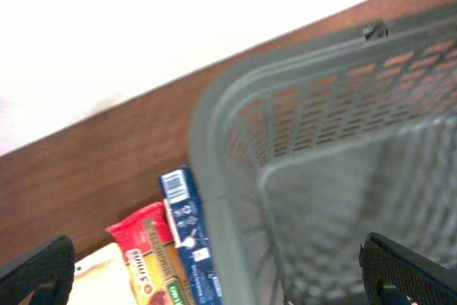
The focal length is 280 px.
[request] For the blue box at (x=178, y=185), what's the left/right correction for the gripper? No need to be exact.
[reply] 73 millimeters to the left
[request] What's the remaining forward stroke to the blue box at (x=178, y=185)? No need to be exact.
[reply] 282 millimeters
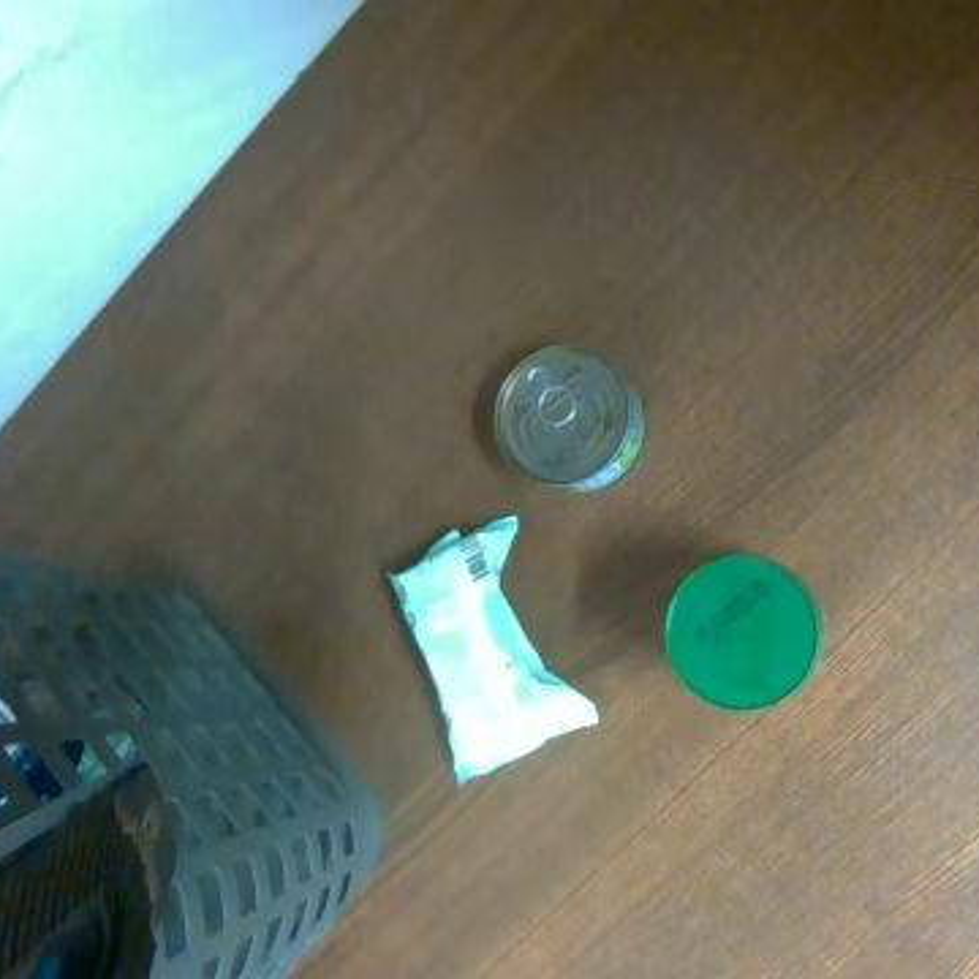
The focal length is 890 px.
[request] For the pale mint packet at (x=509, y=705), what's the left/right correction for the gripper? No need to be exact.
[reply] 59 millimeters to the left
[request] What's the remaining forward stroke to the green-lidded jar at (x=746, y=613)? No need to be exact.
[reply] 248 millimeters
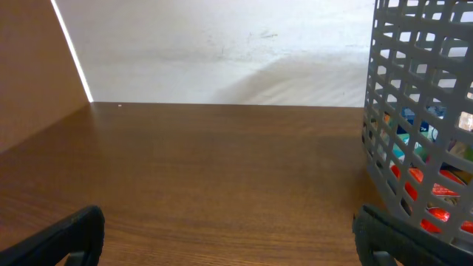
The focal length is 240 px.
[request] For the basket at (x=417, y=117), what's the left/right correction for the gripper? No need to be exact.
[reply] 169 millimeters to the right
[request] What's the remaining forward stroke to the basket at (x=417, y=117)? No need to be exact.
[reply] 136 millimeters
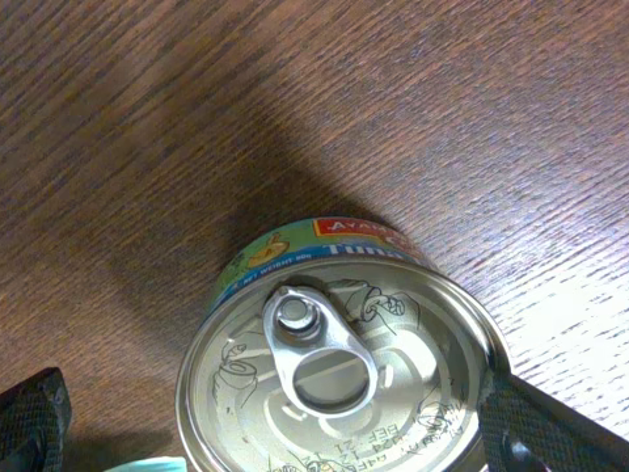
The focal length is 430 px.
[request] For the can at (x=347, y=346), what's the left/right correction for the gripper? No need to be exact.
[reply] 16 millimeters to the right
